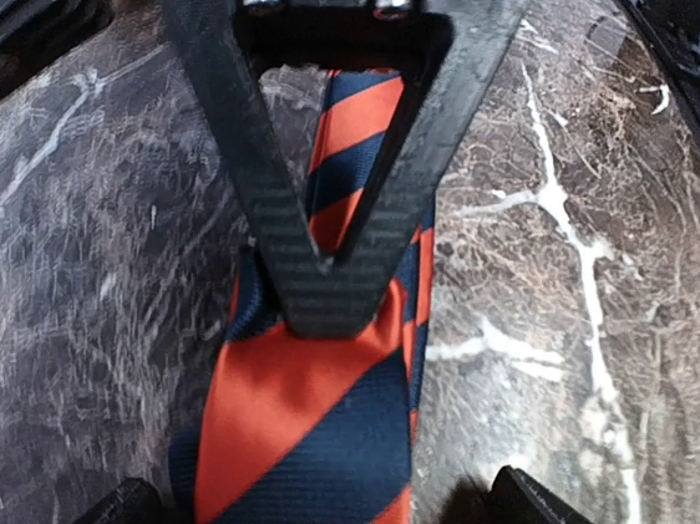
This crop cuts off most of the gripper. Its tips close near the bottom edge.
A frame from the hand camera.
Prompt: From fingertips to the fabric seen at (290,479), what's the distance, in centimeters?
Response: 3.4 cm

